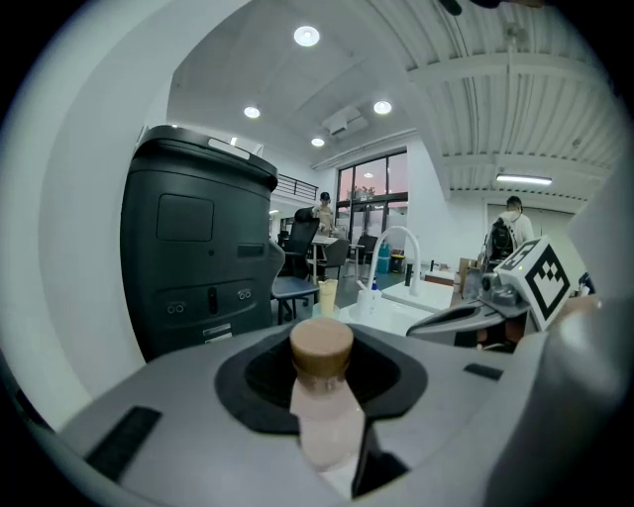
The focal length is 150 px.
Question: Please determine how far apart pixel (288,161) and pixel (428,215) are.
[A] 1176.5 cm
[B] 538.5 cm
Answer: B

Question: Find the depth of pixel (428,215).
[A] 364.2 cm
[B] 707.7 cm
Answer: A

Question: What is the depth value of pixel (387,124)?
[A] 221.0 cm
[B] 373.6 cm
Answer: B

Question: I wonder if pixel (296,285) is further away from the camera than pixel (410,300).
[A] No
[B] Yes
Answer: B

Question: Is the separation between pixel (251,239) and the camera under 100 cm?
[A] Yes
[B] No
Answer: A

